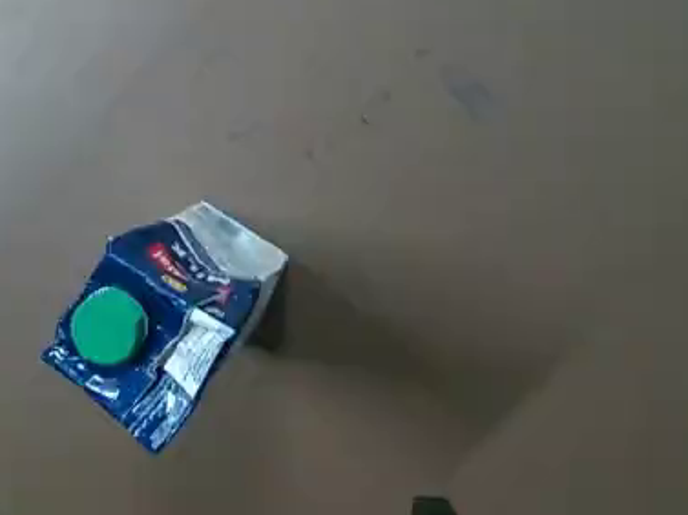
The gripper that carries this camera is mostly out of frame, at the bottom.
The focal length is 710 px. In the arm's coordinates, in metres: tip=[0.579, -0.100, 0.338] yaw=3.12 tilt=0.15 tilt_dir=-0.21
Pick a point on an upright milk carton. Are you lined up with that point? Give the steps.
Upright milk carton: at (150, 333)
Spot straight below the gripper: (307, 293)
Error right in the picture: about -0.057 m
Error up in the picture: about 0.008 m, ignoring height (the point only appears below the landing spot because of the viewpoint)
Picture right, in the arm's axes = (cos(yaw), sin(yaw)) = (cos(3.12), sin(3.12)) = (-1.000, 0.022)
Picture up, in the arm's axes = (-sin(yaw), cos(yaw)) = (-0.022, -1.000)
Move = error right * picture right + error up * picture up = -0.057 * (-1.000, 0.022) + 0.008 * (-0.022, -1.000) = (0.057, -0.009) m
Target = tip + move = (0.579, -0.100) + (0.057, -0.009) = (0.636, -0.109) m
Length of the move = sqrt(0.057^2 + (-0.009)^2) = 0.058 m
Lined up (within 0.02 m)? 0.058 >= 0.02, so no
